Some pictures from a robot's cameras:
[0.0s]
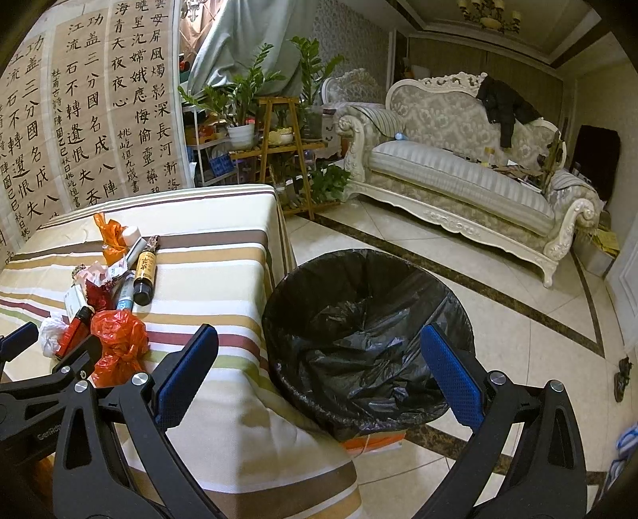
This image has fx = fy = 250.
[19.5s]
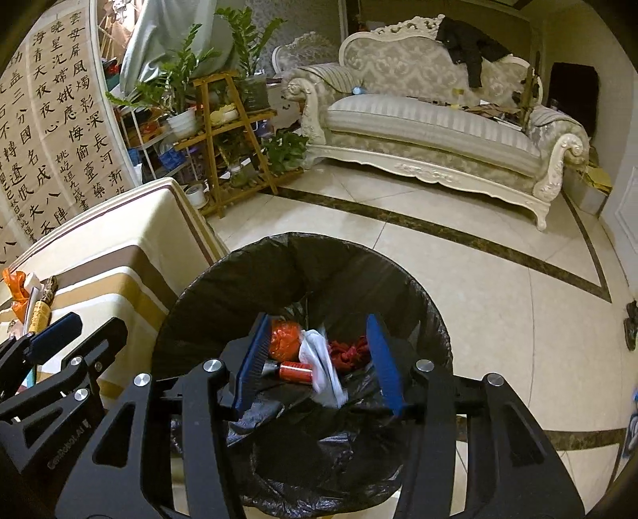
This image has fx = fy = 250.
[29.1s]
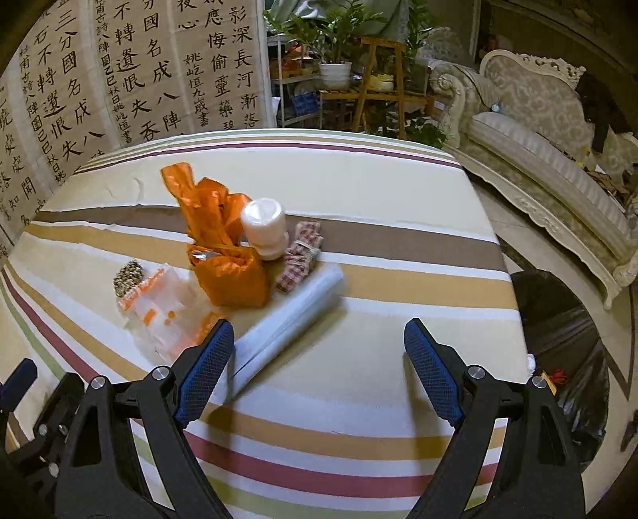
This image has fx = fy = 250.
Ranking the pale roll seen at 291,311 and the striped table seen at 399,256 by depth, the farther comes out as the striped table.
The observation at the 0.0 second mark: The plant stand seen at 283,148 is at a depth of 120 cm.
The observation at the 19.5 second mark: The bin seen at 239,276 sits 28 cm from the camera.
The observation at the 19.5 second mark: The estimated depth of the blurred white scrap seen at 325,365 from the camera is 24 cm.
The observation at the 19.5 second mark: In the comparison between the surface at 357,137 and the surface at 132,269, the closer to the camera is the surface at 132,269.
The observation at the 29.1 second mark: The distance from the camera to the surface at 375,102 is 100 cm.
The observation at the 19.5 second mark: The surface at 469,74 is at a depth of 107 cm.
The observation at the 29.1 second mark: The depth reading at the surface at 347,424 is 10 cm.
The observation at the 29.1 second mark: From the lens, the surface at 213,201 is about 13 cm away.
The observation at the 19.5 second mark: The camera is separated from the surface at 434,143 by 107 cm.
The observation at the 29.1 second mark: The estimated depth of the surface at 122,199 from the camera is 21 cm.
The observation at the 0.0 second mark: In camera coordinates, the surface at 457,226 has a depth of 134 cm.
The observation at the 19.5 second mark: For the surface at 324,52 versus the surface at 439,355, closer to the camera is the surface at 439,355.
